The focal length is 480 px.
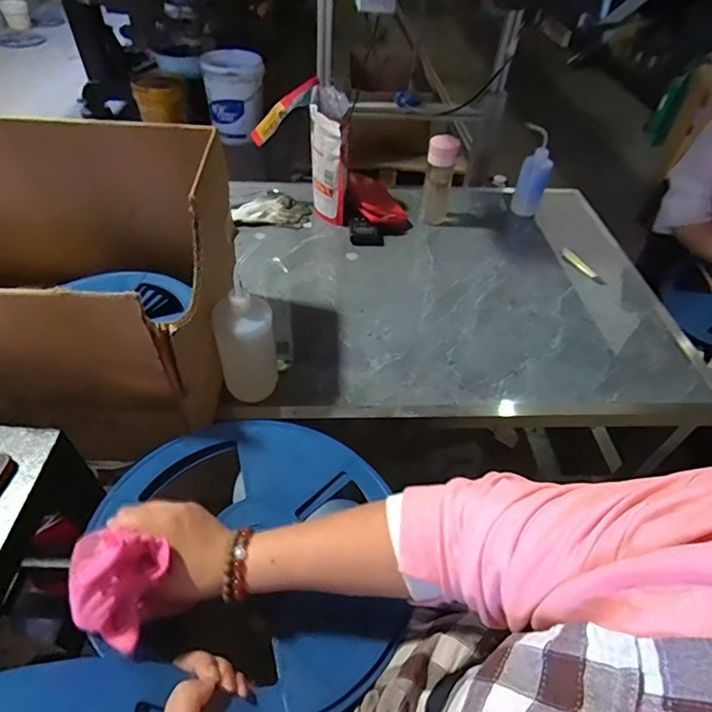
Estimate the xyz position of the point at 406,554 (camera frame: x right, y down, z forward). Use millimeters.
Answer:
(41, 160, 386)

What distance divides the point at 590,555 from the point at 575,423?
66.4 cm

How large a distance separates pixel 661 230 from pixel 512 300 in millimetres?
620

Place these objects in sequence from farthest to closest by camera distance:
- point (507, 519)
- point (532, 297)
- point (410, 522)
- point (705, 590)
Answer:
point (532, 297) → point (410, 522) → point (507, 519) → point (705, 590)

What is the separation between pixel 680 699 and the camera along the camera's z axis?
191 millimetres

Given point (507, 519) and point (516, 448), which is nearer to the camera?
point (507, 519)

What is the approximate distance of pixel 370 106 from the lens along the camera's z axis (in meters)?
1.597

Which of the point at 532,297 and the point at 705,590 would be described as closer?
the point at 705,590

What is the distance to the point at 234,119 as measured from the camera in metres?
2.480

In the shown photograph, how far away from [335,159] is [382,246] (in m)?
0.222

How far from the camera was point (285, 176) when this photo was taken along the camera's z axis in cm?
221.0

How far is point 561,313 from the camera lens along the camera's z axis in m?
1.033

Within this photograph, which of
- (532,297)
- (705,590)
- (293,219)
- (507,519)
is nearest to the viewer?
(705,590)

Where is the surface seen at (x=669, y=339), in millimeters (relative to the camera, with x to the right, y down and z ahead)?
(703, -37, 1068)

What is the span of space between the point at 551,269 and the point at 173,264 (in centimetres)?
87.9

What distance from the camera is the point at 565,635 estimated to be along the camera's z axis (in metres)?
0.248

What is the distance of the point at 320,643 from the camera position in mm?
432

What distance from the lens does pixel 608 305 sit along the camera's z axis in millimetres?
1085

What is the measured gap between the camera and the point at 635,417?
2.872ft

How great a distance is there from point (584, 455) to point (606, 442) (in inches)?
2.84

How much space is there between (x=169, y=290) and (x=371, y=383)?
1.298ft

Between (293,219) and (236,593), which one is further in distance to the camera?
(293,219)

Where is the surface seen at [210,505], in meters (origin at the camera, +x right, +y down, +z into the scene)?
(-0.217, 0.223, 0.712)
